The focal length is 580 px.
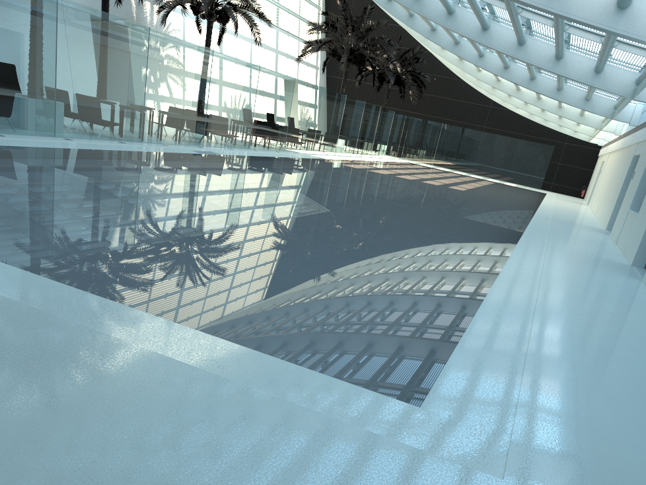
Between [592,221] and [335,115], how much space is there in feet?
40.1

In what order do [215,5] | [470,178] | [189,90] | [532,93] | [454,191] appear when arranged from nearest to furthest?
[189,90] → [454,191] → [215,5] → [532,93] → [470,178]

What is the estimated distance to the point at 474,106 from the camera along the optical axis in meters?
39.4

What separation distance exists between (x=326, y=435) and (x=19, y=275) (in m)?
2.86

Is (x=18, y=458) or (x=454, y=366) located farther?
(x=454, y=366)

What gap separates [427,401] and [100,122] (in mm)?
12536

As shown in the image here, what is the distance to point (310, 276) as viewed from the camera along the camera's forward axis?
6019 millimetres

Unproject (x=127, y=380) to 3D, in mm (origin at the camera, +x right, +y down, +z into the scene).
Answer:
(-1044, 728, 3006)

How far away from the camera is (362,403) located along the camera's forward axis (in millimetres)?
3332

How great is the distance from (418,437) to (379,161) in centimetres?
2938

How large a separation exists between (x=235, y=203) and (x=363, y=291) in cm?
421

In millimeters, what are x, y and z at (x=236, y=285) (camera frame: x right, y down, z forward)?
(-781, 388, 5200)

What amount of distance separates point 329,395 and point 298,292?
210 cm

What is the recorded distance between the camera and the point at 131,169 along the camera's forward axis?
1091 cm

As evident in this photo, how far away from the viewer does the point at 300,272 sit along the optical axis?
20.0 feet

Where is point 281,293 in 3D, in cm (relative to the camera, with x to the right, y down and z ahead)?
(-38, 46, 525)

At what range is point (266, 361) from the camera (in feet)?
12.1

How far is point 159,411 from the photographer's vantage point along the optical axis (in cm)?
275

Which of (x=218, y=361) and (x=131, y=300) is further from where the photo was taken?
(x=131, y=300)

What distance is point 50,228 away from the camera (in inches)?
230

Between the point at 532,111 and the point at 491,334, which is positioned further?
the point at 532,111

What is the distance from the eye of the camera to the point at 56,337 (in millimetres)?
3358

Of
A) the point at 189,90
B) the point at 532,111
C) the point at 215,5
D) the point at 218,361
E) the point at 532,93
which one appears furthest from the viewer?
the point at 532,111
